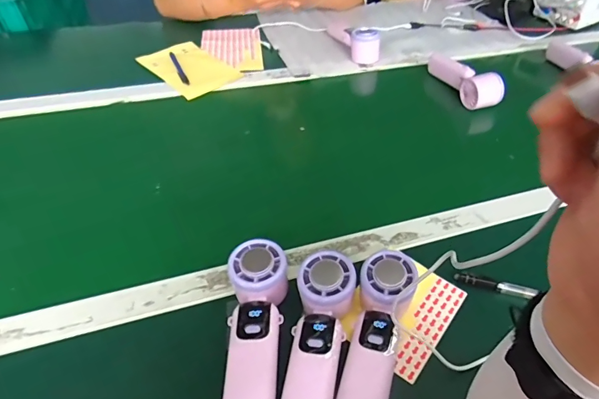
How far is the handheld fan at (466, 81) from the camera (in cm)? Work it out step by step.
Edge pixels: (427, 68), (504, 94)
Physical size ≈ 15.0 cm
Apparent size = √((504 − 427)² + (94 − 68)²) = 81 px
Focal length ≈ 420 px
Distance from the camera = focal length × physical size ÷ apparent size = 420 × 15.0 ÷ 81 = 77.8 cm
